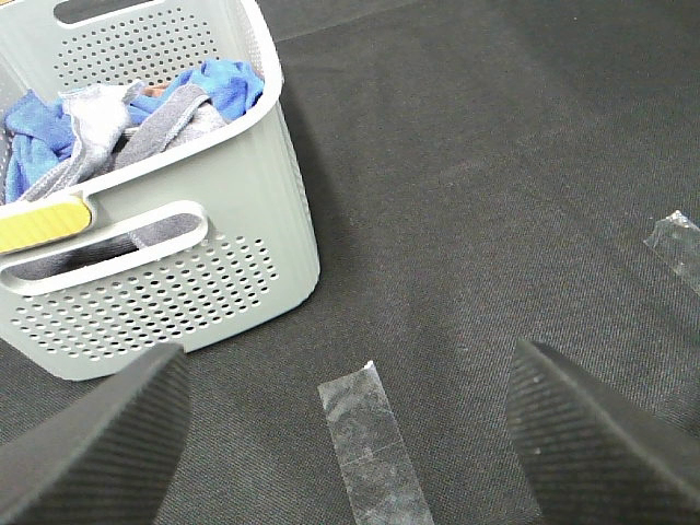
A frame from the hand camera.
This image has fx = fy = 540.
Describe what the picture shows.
A pale grey perforated basket holding blue, grey and white cloths sits on a black fabric surface with strips of clear tape, with two dark ridged gripper fingers in the foreground.
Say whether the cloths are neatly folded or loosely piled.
Loosely piled.
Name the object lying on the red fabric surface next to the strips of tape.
The surface is black; a basket is on it.
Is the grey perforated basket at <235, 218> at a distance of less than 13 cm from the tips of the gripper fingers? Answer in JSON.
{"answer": false}
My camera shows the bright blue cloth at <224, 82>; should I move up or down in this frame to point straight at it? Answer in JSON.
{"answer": "up"}
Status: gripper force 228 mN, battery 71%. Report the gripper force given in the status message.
The gripper force is 228 mN.
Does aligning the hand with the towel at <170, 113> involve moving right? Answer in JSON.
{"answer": false}
